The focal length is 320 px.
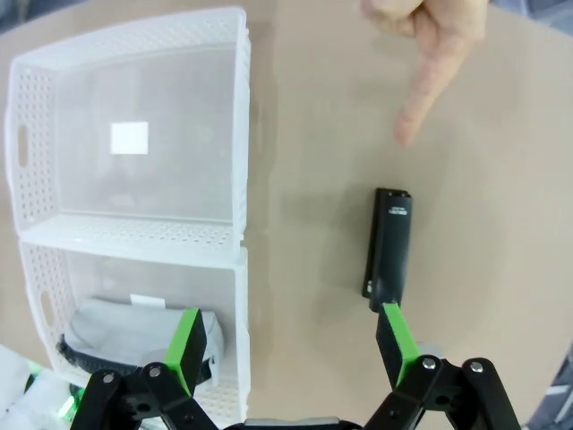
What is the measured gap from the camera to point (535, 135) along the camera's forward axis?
27.8cm

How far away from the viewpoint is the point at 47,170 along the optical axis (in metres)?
0.329

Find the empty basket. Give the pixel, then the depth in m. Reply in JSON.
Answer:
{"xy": [243, 117], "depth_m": 0.240}

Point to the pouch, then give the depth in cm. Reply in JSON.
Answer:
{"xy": [117, 327], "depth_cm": 35.4}

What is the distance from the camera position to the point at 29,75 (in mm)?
267

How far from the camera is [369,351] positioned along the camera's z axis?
0.360 metres

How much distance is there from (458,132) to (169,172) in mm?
305

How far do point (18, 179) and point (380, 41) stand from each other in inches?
16.83

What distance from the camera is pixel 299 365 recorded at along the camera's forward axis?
37.5cm

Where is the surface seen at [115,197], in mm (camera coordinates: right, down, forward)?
(-202, -27, 343)

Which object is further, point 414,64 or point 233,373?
point 233,373

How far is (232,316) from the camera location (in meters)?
0.364

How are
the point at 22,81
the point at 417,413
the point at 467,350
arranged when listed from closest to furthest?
the point at 417,413
the point at 22,81
the point at 467,350

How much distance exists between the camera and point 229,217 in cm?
33.5

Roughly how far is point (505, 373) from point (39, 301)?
64.0 cm

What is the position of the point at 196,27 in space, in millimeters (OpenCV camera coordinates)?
(-81, -172, 245)

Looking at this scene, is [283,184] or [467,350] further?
[467,350]

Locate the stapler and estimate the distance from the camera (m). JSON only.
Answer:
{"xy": [389, 243], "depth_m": 0.284}

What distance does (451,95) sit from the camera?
28.2 centimetres

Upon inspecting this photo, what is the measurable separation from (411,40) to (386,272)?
23.0 centimetres
